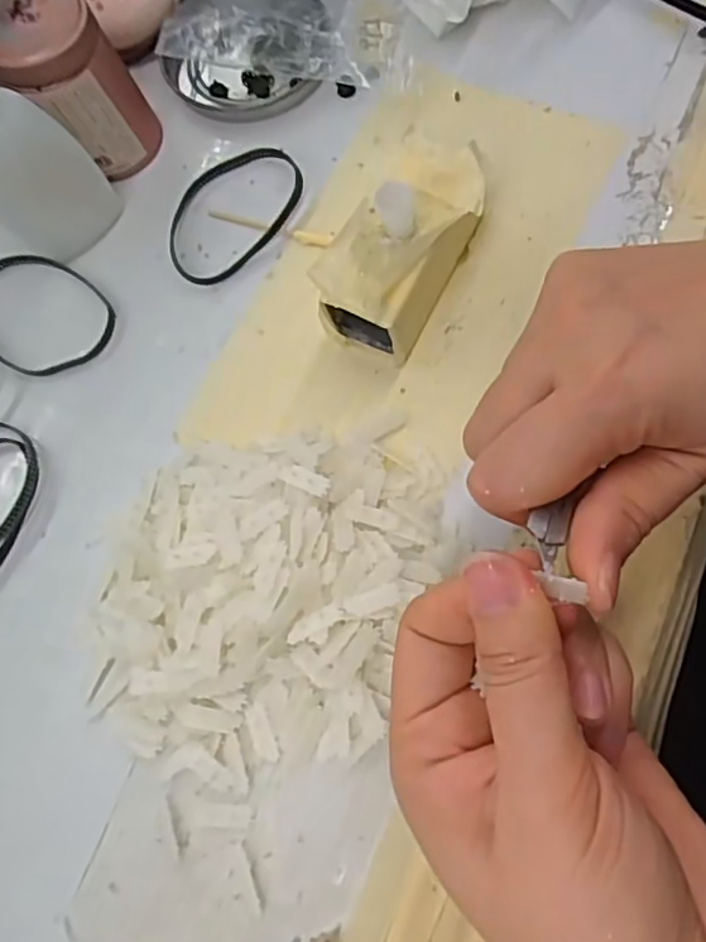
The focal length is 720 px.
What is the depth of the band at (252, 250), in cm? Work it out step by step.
Endpoints: (174, 268), (292, 158)
True span ≈ 7.0 cm
Span in pixels = sqrt((292 - 174)^2 + (268 - 158)^2) = 161 px
Depth = focal length * true span / span in pixels = 720 * 7.0 / 161 = 31.3 cm
